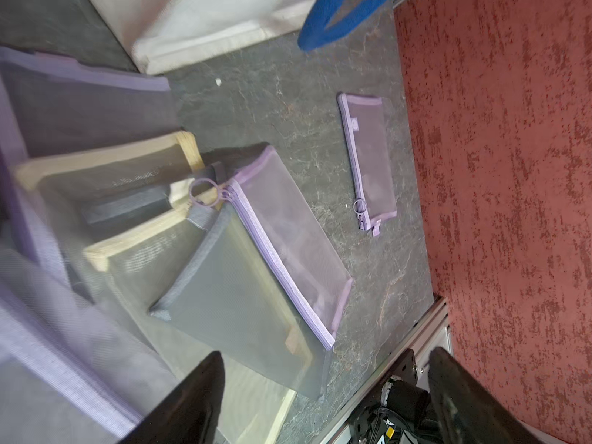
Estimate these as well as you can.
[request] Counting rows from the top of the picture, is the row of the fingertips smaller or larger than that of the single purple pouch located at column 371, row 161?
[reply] The row number is larger for the fingertips.
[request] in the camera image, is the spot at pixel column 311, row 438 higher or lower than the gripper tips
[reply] The spot at pixel column 311, row 438 is lower in the camera image.
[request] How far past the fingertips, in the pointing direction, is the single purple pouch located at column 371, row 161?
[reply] 384 mm more.
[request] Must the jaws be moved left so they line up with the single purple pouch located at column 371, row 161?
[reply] Nope.
